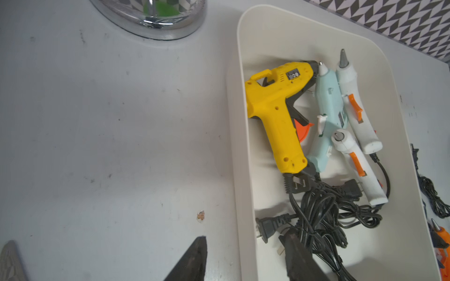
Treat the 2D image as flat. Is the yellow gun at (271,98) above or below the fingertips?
above

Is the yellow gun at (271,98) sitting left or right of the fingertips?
right

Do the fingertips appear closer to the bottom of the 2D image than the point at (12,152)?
yes

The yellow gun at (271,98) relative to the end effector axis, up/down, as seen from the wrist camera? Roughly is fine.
up 5 cm

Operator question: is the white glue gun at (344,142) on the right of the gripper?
yes

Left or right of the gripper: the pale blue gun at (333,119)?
right

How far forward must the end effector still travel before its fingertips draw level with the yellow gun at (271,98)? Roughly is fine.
13 cm

